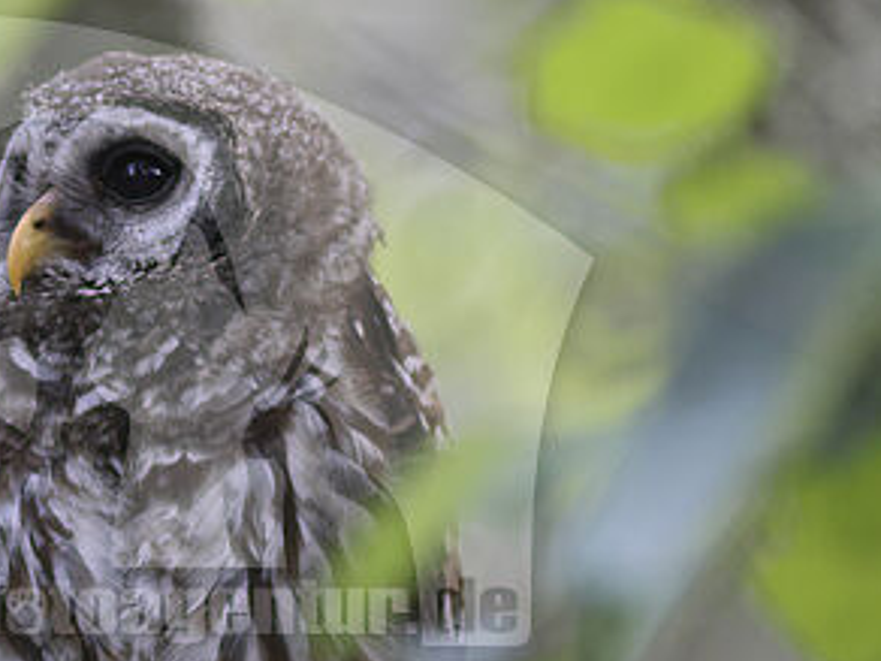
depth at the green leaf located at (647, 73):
665 mm
